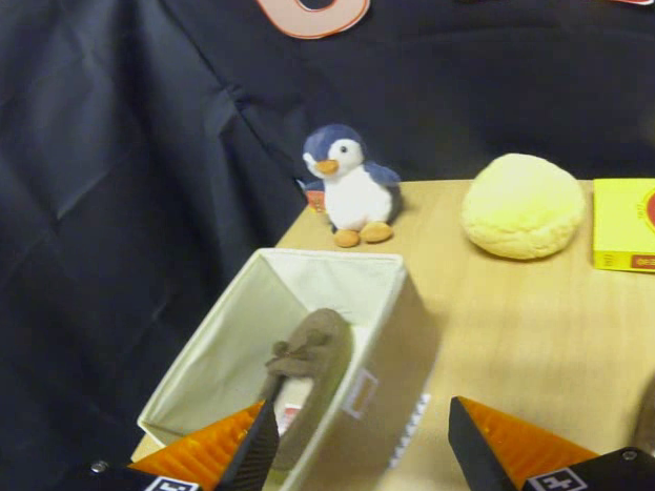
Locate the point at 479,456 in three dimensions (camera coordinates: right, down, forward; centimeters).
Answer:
(5.0, 8.2, 8.8)

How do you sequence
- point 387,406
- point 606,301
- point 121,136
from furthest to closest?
point 121,136
point 606,301
point 387,406

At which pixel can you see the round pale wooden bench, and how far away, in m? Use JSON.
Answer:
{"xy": [520, 347], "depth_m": 0.341}

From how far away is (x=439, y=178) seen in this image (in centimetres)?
78.5

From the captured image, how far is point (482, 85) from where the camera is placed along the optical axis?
54.7 centimetres

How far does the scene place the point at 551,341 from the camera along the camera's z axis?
1.068ft

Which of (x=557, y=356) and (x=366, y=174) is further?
(x=366, y=174)

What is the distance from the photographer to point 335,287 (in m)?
0.40

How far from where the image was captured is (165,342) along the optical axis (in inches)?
34.61

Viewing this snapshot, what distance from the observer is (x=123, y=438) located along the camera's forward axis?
68.8 cm

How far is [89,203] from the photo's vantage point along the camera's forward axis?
721mm

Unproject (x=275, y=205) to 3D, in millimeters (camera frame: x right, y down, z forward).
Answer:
(-168, -149, 1104)

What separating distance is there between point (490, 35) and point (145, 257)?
98.5 centimetres

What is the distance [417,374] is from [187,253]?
0.82 metres

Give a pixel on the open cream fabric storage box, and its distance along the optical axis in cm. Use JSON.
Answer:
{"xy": [225, 336], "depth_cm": 37.0}

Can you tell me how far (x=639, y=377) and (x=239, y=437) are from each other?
1.281 ft

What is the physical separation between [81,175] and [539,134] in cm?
104.0

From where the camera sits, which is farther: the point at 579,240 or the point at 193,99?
the point at 193,99

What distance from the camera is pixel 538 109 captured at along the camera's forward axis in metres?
0.51
